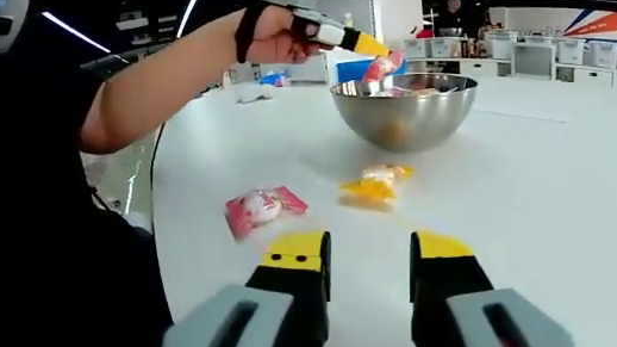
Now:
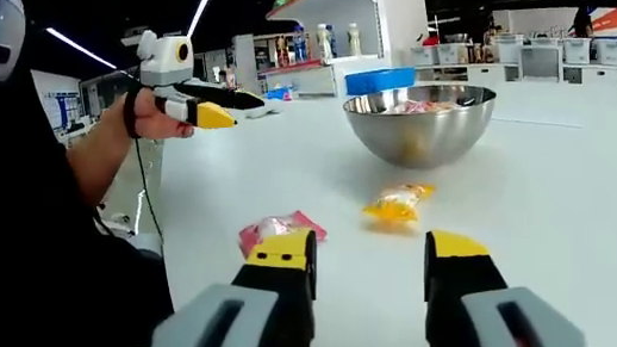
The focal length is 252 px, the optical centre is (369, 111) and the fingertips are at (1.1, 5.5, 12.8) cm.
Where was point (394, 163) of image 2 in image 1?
[376, 145]
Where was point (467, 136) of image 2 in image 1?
[448, 122]
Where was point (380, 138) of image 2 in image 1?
[363, 120]
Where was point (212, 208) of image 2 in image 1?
[201, 183]
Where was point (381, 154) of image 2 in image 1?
[364, 135]
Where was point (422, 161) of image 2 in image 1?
[403, 144]
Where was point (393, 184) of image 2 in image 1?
[373, 164]
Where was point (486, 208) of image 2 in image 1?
[463, 190]
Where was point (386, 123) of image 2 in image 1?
[369, 105]
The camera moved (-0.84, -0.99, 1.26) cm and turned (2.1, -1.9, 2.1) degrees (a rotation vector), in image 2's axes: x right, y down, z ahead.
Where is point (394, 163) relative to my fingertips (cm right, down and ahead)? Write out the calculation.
Match in image 1: (376, 145)
Lens distortion: small
Corrected for the turn = (376, 145) rotated by (-2.1, 1.9, -2.1) degrees = (386, 154)
Shift in y = 154 - 163 = -9 px, too small to triangulate
Estimated depth ≈ 29.9 cm
Right of the camera ≈ 3.1 cm
Down from the camera ≈ 6.3 cm
Offset = (right, down, depth) - fingertips = (3.1, 6.3, 29.9) - (1.1, 5.5, 12.8) = (2.0, 0.8, 17.1) cm
If I closed now, would that point be between the fingertips? no
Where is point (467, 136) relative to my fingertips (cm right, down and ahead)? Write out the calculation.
Match in image 1: (448, 122)
Lens distortion: too large to triangulate
Estimated depth ≈ 25.6 cm
Right of the camera ≈ 10.6 cm
Down from the camera ≈ 2.7 cm
Offset = (right, down, depth) - fingertips = (10.6, 2.7, 25.6) - (1.1, 5.5, 12.8) = (9.5, -2.8, 12.8) cm
If I closed now, would that point be between the fingertips? no
